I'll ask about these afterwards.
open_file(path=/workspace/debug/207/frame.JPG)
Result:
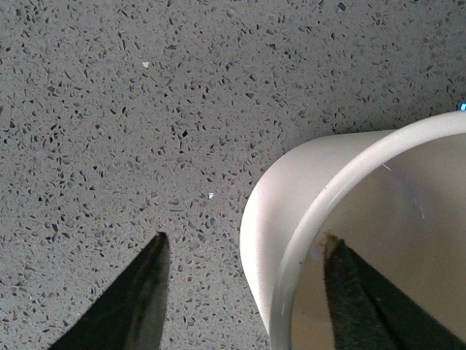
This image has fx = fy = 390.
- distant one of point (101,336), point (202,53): point (202,53)
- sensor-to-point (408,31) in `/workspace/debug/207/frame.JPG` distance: 16.9 cm
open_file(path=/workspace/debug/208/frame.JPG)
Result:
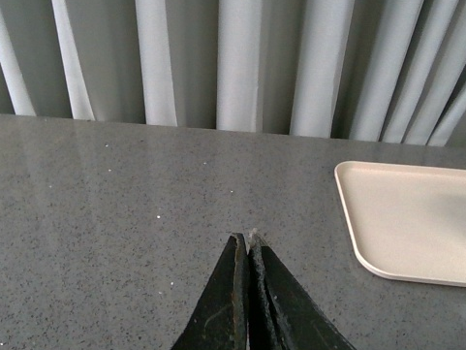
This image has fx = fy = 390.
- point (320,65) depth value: 59.8 cm
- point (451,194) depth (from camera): 55.1 cm
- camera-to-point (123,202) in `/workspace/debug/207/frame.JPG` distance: 15.8 cm
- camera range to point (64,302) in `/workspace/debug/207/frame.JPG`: 15.8 cm
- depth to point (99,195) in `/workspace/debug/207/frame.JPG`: 15.7 cm
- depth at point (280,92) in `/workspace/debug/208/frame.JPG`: 66.2 cm
